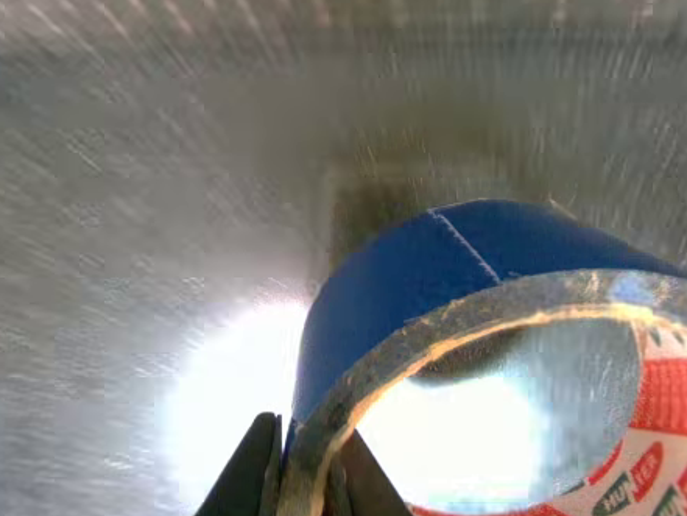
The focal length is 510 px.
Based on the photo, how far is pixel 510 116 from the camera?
0.602ft

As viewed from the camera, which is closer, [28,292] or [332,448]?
[332,448]

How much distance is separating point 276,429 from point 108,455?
0.502 feet

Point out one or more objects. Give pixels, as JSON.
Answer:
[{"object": "blue tape roll", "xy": [491, 292]}]

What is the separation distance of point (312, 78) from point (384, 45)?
2.8cm

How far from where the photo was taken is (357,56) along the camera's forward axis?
187 millimetres

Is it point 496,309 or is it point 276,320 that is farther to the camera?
point 276,320

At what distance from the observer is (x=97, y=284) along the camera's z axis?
8.02 inches

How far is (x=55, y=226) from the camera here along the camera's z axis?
0.205m

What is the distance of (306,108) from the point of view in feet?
0.622

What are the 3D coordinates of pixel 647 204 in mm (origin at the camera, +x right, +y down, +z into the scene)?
(103, -18, 182)

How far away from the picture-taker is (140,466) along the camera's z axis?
20.4 cm

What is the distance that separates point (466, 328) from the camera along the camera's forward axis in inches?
2.99

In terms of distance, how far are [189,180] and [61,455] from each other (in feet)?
0.430

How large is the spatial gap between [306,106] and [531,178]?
8.5 cm

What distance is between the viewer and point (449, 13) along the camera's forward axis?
6.89 inches

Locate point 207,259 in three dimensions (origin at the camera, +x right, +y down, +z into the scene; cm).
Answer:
(-5.4, 0.1, 19.7)

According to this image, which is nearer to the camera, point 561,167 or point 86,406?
point 561,167
